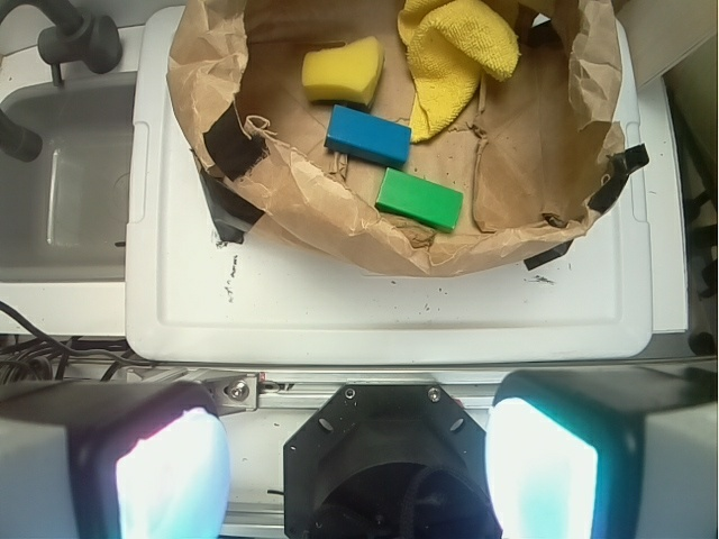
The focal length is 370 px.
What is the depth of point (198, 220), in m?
0.29
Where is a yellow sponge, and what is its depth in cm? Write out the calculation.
Position in the image: (343, 73)
Opposite edges: (304, 65), (380, 72)
Span in the image = √((380 − 304)² + (72 − 65)²) = 76 px
Actual span ≈ 5.4 cm
Depth = focal length × actual span / span in the image = 370 × 5.4 / 76 = 26.3 cm
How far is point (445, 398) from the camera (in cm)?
26.3
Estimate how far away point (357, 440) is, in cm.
23.5
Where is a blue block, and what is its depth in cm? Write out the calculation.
Position in the image: (363, 135)
Opposite edges: (329, 125), (408, 149)
Span in the image = √((408 − 329)² + (149 − 125)²) = 83 px
Actual span ≈ 6.0 cm
Depth = focal length × actual span / span in the image = 370 × 6.0 / 83 = 26.7 cm
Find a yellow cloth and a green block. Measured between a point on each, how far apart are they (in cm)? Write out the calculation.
Yellow cloth: at (457, 39), depth ≈ 24.8 cm
Green block: at (412, 197), depth ≈ 27.1 cm
Offset in the image plane ≈ 11.0 cm
Depth offset = 27.1 − 24.8 = 2.3 cm
Straight-line distance = √(offset in the image plane² + depth offset²) = √(11.0² + 2.3²) = 11.2 cm
